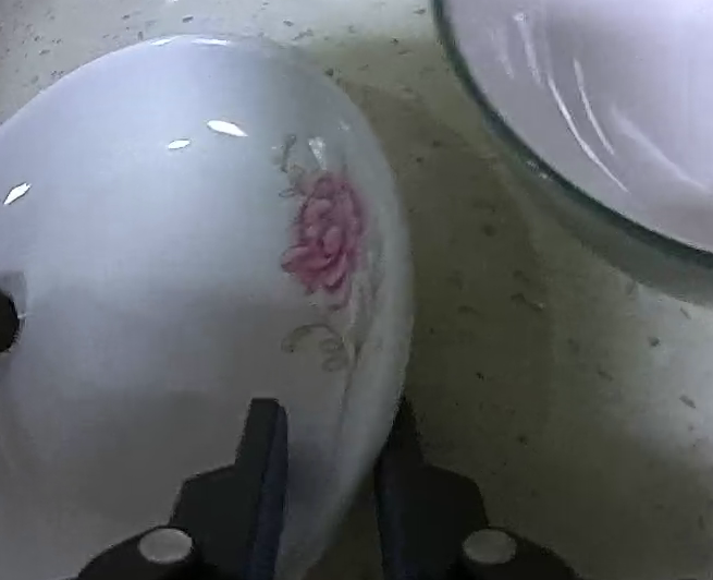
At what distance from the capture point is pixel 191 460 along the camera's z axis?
5.49 inches

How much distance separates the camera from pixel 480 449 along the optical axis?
0.433ft

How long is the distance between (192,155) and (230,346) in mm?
49

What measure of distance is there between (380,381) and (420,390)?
0.036 meters

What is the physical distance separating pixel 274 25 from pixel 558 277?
11.4 centimetres

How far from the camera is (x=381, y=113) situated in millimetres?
170

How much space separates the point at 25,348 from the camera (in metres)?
0.159

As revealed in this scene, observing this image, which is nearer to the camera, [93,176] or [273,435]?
[273,435]

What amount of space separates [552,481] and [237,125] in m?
0.105

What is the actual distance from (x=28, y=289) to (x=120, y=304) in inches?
1.13

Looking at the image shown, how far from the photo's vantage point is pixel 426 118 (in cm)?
16.5

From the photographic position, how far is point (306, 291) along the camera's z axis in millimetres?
143

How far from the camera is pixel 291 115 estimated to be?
0.143m

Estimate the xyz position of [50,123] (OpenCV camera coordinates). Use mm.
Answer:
(-78, -42, 156)

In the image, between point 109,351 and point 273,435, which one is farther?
point 109,351

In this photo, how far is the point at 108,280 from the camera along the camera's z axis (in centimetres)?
16.1

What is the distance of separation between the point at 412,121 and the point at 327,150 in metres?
0.037

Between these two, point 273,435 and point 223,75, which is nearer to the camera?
point 273,435

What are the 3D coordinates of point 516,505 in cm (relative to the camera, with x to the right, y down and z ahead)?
(3.2, 4.2, 12.6)

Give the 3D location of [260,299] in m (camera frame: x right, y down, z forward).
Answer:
(-0.021, 0.002, 0.148)

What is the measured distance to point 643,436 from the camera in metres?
0.122
